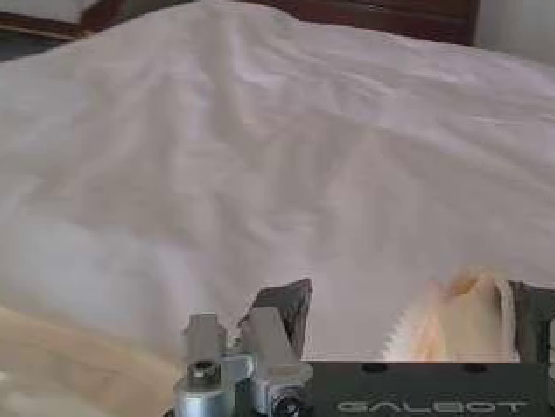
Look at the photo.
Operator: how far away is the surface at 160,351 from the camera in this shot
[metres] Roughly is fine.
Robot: That's 0.40 metres.
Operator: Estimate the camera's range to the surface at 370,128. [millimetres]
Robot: The camera is 798 millimetres from the surface at 370,128.
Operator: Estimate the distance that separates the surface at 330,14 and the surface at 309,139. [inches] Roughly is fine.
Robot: That's roughly 88 inches.
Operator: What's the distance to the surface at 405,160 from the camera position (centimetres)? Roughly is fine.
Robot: That's 70 centimetres.
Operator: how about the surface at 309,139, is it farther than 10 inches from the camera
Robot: Yes.
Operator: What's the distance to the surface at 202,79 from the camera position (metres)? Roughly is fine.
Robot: Estimated at 0.93 metres.
